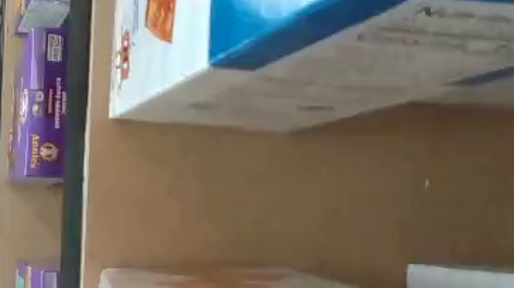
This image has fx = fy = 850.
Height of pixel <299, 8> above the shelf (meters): 0.19
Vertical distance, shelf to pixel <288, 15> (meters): 0.18
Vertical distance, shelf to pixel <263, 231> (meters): 0.00
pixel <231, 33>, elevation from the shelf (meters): 0.15
